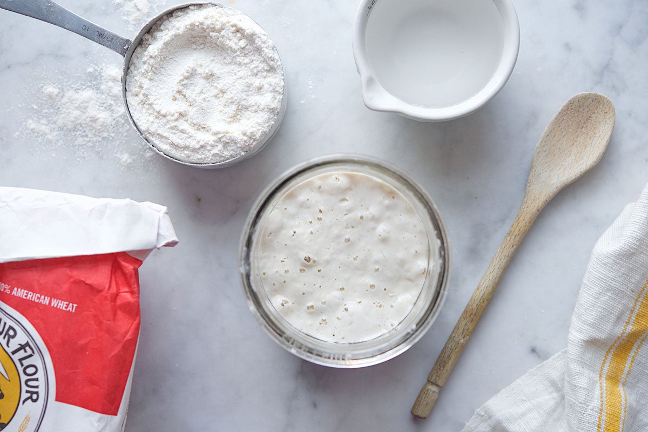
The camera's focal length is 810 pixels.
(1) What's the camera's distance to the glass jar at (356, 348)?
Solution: Approximately 40.1 cm
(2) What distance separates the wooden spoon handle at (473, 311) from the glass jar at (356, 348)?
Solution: Approximately 7.5 cm
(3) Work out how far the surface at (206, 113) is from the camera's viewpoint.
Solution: Approximately 42.5 cm
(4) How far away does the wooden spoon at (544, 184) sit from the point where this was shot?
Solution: Approximately 44.0 cm
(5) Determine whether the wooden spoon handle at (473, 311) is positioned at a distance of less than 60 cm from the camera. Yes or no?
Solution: Yes
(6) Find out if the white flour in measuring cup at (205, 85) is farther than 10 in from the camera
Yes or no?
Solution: Yes
